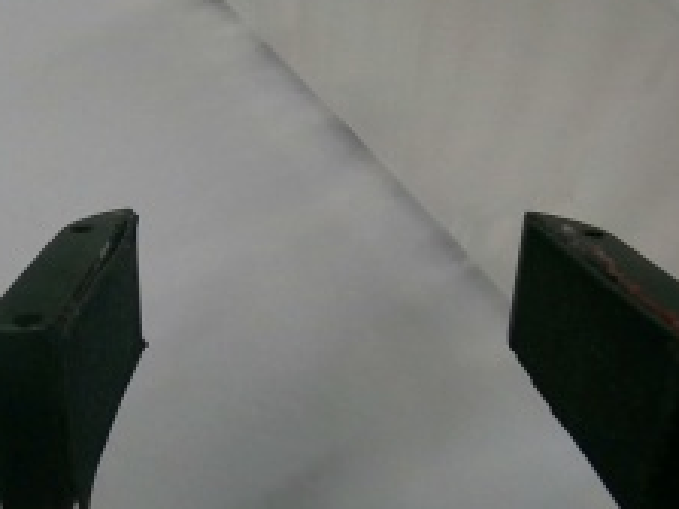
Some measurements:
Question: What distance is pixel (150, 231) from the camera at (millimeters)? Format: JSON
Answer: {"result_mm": 173}

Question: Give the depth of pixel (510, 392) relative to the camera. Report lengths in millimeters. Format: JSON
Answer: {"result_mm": 158}

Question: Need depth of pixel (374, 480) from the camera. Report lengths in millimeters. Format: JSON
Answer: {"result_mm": 144}

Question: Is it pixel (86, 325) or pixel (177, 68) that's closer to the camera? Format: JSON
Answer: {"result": "pixel (86, 325)"}

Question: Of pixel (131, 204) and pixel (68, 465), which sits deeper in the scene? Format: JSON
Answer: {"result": "pixel (131, 204)"}

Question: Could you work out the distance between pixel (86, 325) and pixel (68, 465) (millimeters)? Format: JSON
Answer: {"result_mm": 15}

